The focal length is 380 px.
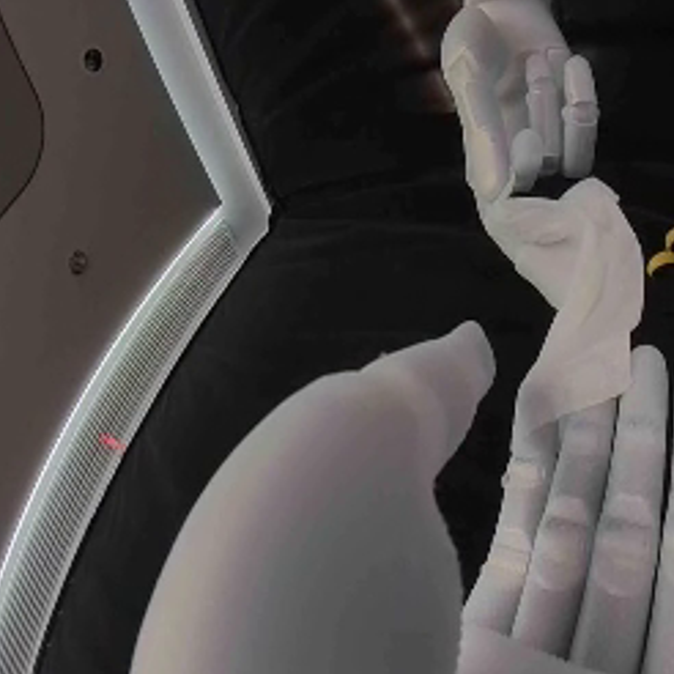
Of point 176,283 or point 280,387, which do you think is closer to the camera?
point 280,387

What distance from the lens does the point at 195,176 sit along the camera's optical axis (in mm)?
1520

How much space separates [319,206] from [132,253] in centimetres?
76.8

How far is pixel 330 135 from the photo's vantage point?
1.498 m

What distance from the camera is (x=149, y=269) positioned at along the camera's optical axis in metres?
1.407

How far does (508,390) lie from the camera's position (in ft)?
2.417

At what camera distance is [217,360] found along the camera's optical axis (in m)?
1.337

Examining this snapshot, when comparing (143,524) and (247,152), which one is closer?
(143,524)

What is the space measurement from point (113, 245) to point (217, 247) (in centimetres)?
43.5

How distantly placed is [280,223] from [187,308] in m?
0.530

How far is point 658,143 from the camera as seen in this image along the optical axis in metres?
0.811

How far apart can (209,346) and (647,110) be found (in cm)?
159.0

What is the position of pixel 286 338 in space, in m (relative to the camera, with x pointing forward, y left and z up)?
(1.216, 0.162, -0.001)

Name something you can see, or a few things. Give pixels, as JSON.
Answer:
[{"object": "twisted white sheet face mask", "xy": [582, 291]}]

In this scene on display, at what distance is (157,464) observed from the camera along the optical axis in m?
1.174

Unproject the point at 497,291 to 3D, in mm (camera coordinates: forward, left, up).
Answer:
(929, -413, 109)

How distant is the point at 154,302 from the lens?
140.4 centimetres
